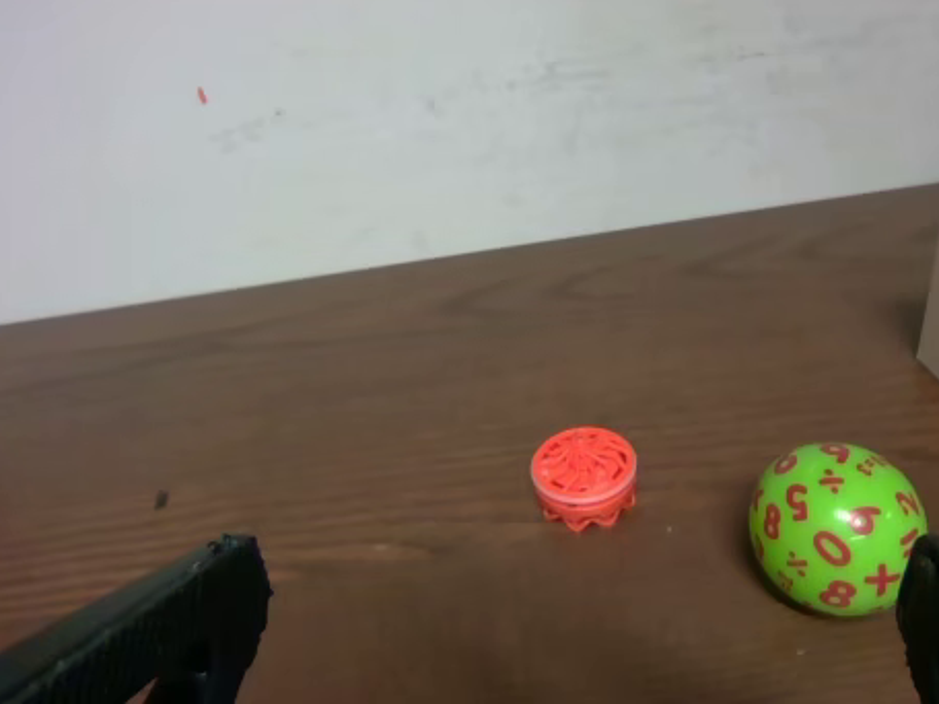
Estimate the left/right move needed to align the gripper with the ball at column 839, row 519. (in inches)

3.7 right

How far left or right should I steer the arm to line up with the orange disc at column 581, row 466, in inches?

0.2 right

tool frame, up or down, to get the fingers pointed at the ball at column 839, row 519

down

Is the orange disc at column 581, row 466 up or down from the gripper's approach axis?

down

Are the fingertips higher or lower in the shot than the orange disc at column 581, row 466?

Lower

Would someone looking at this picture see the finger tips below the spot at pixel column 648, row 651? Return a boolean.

False

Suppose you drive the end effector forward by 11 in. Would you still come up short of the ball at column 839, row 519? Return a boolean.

False

